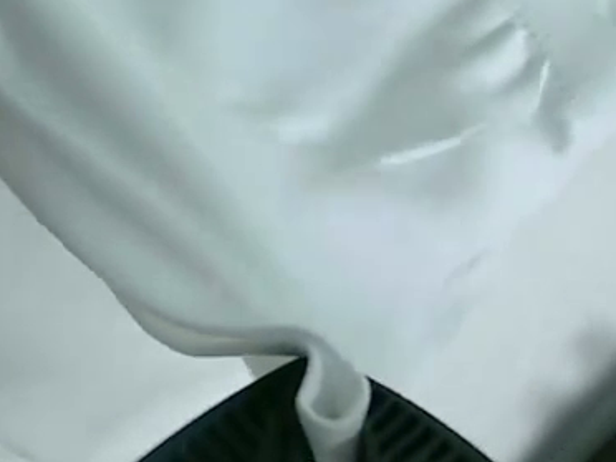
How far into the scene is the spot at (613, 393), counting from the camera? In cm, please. 24.4 cm
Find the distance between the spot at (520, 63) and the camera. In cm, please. 22.6 cm
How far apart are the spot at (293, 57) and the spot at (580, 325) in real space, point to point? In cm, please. 12.6 cm
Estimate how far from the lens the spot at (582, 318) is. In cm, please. 24.1 cm
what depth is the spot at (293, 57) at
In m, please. 0.212 m
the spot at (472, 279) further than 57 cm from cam nope
